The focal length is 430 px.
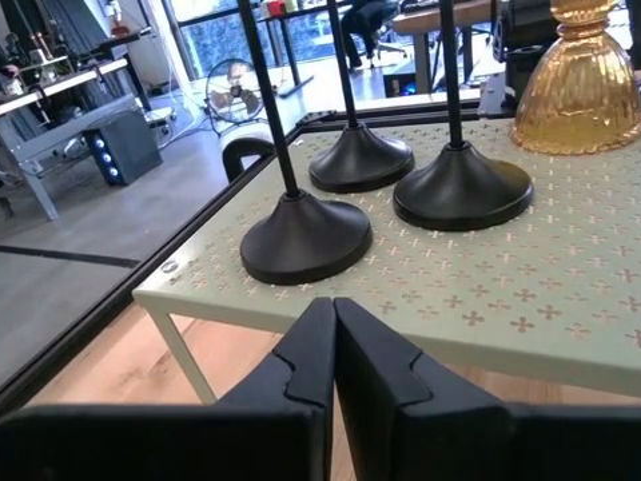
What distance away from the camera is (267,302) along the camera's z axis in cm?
19.4

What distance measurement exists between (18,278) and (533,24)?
2.983m

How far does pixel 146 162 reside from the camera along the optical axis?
3718mm

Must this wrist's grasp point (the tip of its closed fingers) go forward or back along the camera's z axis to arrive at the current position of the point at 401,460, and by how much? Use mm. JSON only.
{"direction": "back", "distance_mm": 50}

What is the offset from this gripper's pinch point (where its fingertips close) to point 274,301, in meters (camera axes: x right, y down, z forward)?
(-0.025, 0.007, 0.084)

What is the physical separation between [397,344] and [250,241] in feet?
0.502

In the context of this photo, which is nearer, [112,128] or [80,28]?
[112,128]

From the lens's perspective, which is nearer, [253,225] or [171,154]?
[253,225]

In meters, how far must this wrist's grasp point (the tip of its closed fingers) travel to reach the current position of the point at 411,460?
0.055

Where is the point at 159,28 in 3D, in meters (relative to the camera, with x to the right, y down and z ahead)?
(-1.811, -2.378, 4.751)

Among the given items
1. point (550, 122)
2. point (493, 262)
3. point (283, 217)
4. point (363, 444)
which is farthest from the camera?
point (550, 122)

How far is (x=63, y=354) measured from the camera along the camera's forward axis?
0.406 m

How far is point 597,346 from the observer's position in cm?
14.2

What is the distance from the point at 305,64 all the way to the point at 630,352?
5248 millimetres

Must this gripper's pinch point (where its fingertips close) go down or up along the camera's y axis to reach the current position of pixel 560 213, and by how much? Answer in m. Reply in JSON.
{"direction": "up", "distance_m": 0.033}

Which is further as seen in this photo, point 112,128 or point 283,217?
point 112,128

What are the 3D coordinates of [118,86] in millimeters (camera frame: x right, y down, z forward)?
(-1834, -1396, 3805)

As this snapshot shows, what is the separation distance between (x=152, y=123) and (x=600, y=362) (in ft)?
15.532

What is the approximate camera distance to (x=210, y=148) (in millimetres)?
3933

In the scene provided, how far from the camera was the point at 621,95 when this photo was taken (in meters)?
0.238

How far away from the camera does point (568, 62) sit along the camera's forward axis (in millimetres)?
246

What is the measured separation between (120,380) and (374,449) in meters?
0.372

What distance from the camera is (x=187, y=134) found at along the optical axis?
177.86 inches

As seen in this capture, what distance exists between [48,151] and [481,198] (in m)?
3.879

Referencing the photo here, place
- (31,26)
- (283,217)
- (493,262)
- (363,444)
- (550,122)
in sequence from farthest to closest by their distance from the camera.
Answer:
(31,26)
(550,122)
(283,217)
(493,262)
(363,444)

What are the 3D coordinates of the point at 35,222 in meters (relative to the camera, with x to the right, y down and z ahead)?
(-2.307, -0.146, 3.346)

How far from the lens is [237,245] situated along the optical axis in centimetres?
24.2
